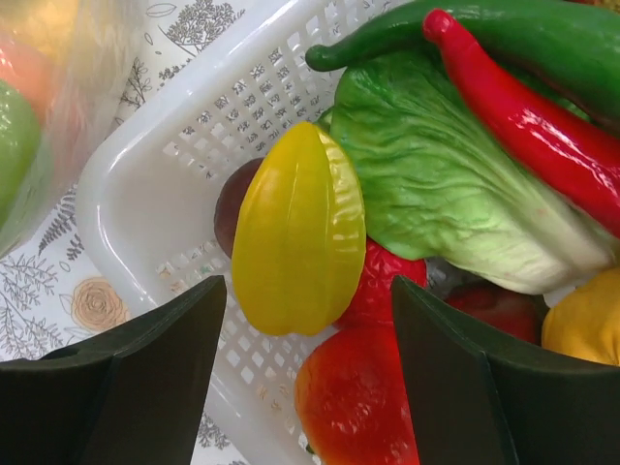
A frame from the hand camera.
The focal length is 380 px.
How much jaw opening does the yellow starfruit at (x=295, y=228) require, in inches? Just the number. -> 2.2
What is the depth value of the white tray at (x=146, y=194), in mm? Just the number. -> 171
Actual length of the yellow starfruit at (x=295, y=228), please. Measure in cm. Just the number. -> 9.4
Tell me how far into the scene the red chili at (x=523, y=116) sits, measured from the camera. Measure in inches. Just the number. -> 5.3
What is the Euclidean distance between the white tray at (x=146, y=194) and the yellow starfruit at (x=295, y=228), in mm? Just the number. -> 71
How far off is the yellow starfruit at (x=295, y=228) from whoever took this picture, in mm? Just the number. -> 155
